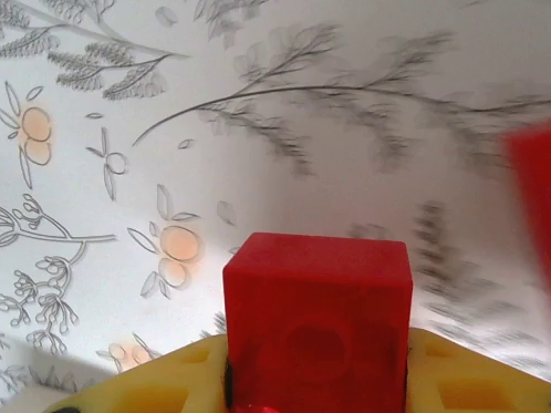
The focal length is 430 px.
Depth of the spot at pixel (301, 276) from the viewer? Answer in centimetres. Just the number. 7.3
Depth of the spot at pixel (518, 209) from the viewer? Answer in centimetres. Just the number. 9.9
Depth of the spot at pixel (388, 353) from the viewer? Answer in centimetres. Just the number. 7.4
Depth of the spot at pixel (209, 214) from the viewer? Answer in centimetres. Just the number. 12.4
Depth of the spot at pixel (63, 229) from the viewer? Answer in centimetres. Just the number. 14.2
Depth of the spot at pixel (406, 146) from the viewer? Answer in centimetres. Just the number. 10.3
